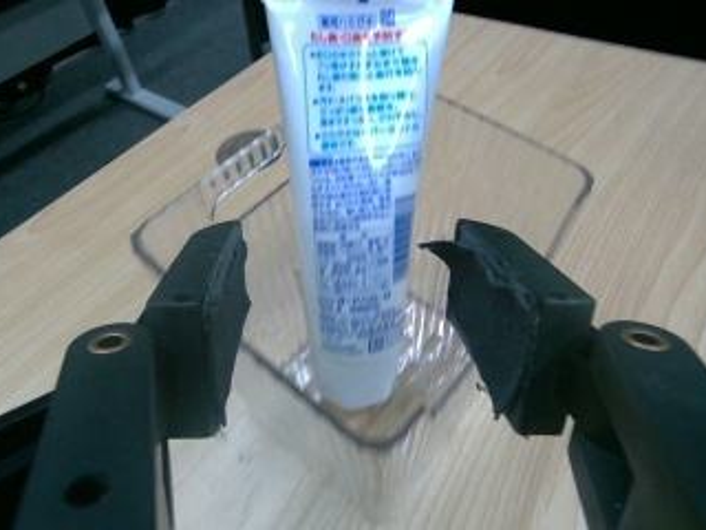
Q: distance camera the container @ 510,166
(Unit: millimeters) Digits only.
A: 165
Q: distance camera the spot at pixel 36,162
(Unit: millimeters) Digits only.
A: 1427
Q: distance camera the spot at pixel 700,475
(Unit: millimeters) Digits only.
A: 52
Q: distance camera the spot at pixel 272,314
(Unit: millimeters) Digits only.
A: 221
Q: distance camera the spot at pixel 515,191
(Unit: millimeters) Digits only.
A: 171
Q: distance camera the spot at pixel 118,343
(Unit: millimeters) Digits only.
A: 70
